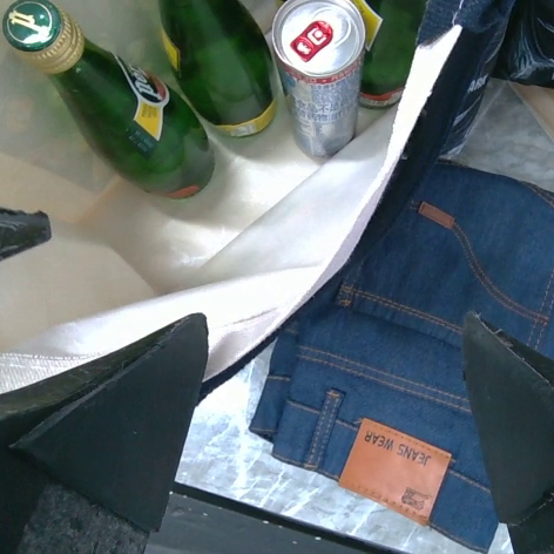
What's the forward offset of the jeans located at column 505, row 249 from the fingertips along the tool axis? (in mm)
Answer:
Roughly 157mm ahead of the tips.
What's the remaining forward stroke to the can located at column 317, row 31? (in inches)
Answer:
Around 7.2in to go.
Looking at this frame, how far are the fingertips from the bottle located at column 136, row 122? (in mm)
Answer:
That's about 191mm.
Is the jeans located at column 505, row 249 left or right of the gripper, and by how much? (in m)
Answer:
It comes to 0.124m to the right.
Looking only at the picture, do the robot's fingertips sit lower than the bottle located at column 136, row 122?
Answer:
Yes.
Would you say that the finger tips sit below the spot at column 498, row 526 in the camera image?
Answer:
No.
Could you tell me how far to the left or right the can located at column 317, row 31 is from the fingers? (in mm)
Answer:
Around 13mm to the left.
